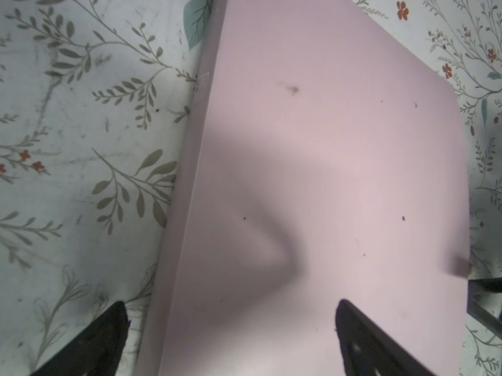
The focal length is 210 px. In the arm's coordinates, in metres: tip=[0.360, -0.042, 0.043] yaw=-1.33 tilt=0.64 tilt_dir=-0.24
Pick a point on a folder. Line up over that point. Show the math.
Folder: pixel (338, 148)
Going straight down, the gripper lands at: (224, 307)
Offset right in the picture ≈ 0.065 m
Offset up in the picture ≈ 0.076 m
Picture right, in the arm's axes = (cos(yaw), sin(yaw)) = (cos(-1.33), sin(-1.33)) = (0.238, -0.971)
Picture up, in the arm's axes = (-sin(yaw), cos(yaw)) = (0.971, 0.238)
Move = offset right × picture right + offset up × picture up = 0.065 × (0.238, -0.971) + 0.076 × (0.971, 0.238) = (0.089, -0.045) m
Goal = tip + move = (0.360, -0.042) + (0.089, -0.045) = (0.449, -0.087) m
Distance to move = √(0.089² + (-0.045)²) = 0.100 m
Lined up to begin with (within 0.02 m)? 0.100 ≥ 0.02, so no
